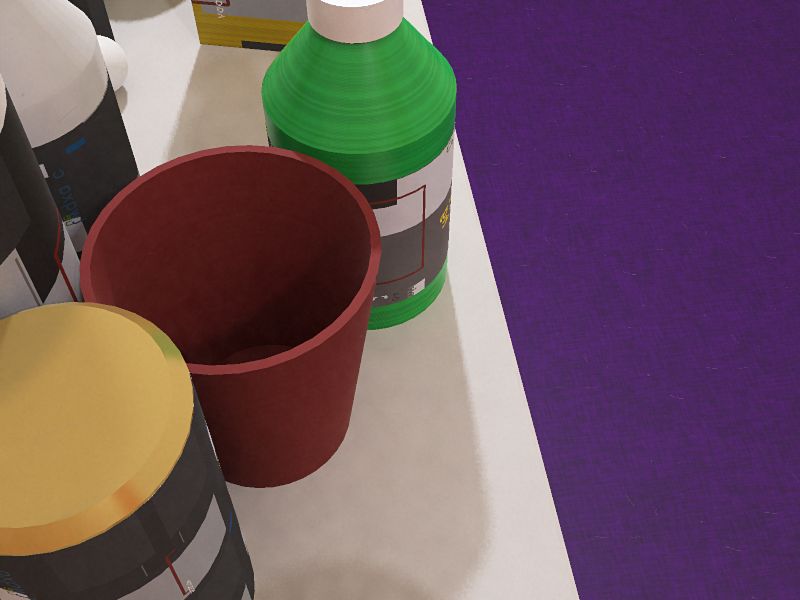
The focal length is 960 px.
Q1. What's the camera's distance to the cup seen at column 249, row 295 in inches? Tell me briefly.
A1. Looks like 13.8 inches.

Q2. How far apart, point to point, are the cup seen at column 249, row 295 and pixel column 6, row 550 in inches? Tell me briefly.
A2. Somewhere around 6.4 inches.

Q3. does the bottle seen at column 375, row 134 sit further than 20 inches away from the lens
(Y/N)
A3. N.

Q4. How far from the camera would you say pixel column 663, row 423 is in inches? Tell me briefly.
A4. Roughly 49.0 inches.

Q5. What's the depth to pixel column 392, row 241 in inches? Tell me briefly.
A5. Approximately 13.3 inches.

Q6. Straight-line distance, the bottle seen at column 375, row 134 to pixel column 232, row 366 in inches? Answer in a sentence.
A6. I get 3.6 inches.

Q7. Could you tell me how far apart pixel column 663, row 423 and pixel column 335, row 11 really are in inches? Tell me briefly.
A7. Roughly 41.6 inches.

